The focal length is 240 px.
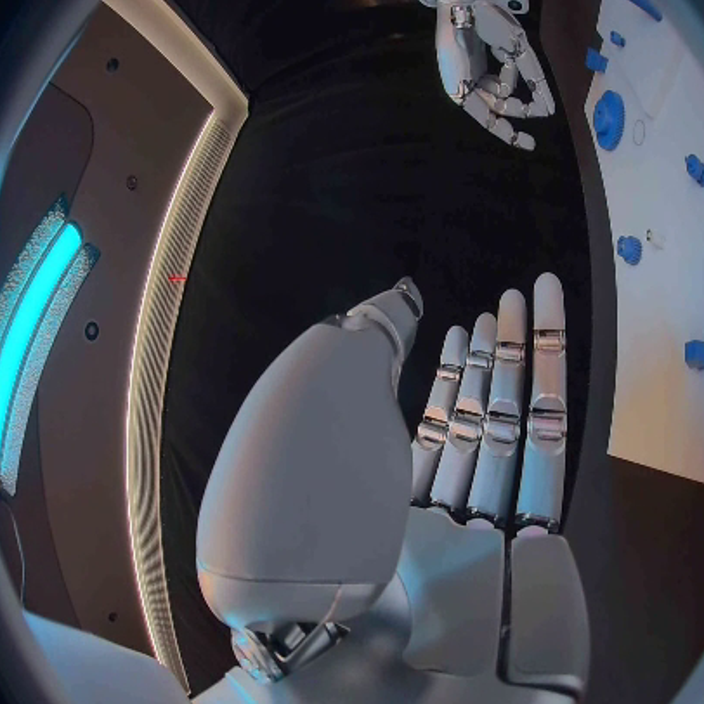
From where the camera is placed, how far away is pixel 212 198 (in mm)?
1227

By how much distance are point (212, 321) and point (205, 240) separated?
1.530ft

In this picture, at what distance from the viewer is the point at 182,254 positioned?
1154mm

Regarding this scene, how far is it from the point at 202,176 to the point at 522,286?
1725 millimetres

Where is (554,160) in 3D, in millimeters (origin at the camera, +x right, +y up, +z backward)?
(638, 524, -494)

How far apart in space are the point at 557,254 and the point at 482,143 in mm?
408

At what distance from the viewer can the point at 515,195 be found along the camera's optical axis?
541 mm

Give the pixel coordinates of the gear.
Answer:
[609,120]

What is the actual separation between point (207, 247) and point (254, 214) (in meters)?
0.365

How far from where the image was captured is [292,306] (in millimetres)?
790

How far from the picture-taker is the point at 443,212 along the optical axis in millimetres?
630

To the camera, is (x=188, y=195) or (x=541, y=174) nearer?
(x=541, y=174)

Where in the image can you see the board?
(689,385)

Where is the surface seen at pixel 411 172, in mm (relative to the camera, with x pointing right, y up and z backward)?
(189, 488, -697)

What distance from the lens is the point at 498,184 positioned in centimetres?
57.0

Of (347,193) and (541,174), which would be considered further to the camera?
(347,193)

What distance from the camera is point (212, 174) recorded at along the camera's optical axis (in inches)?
48.15

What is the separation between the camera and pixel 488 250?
0.556 m

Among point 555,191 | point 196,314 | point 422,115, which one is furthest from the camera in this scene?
point 196,314
